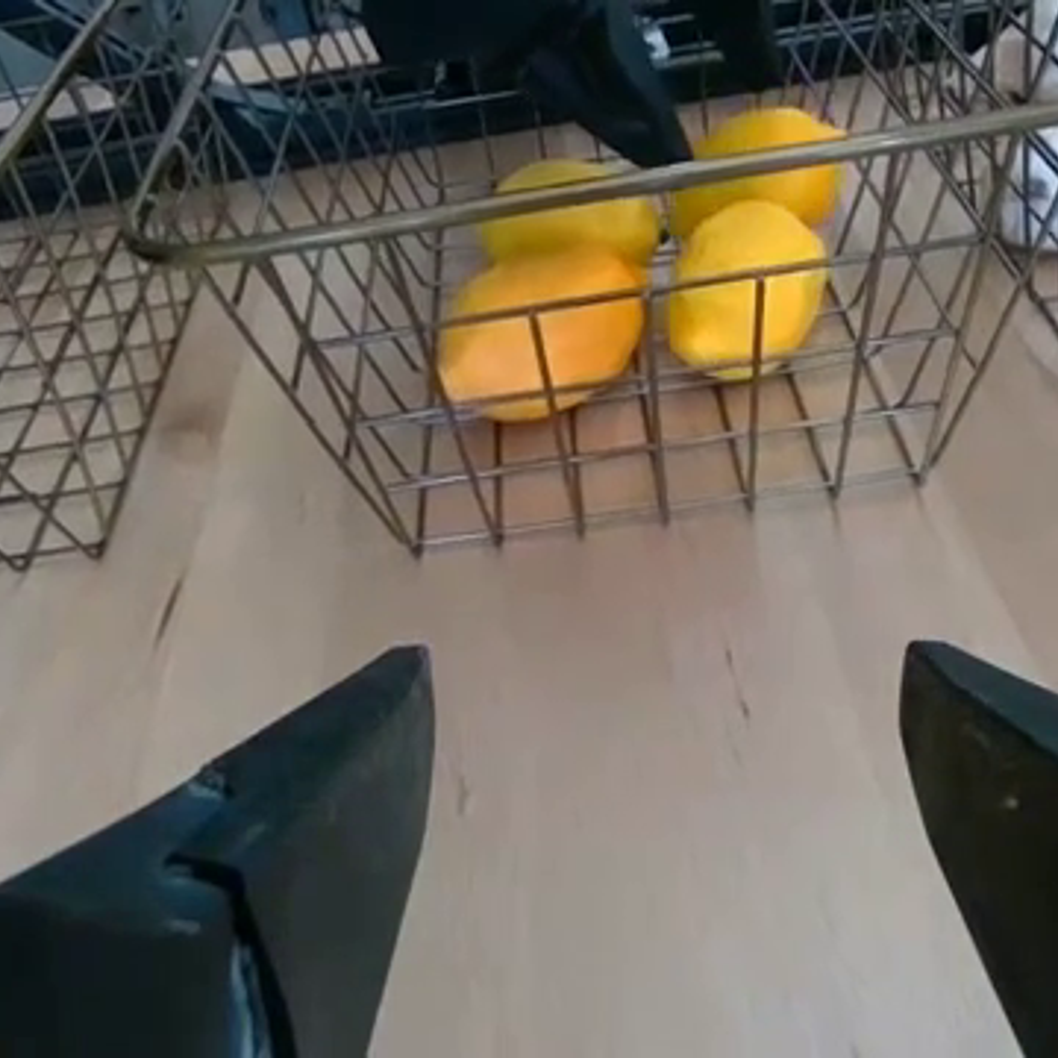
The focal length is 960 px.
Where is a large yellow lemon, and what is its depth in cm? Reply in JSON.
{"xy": [747, 236], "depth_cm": 30.3}
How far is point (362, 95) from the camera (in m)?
0.493
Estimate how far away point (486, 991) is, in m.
0.205
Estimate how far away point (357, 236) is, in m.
0.189
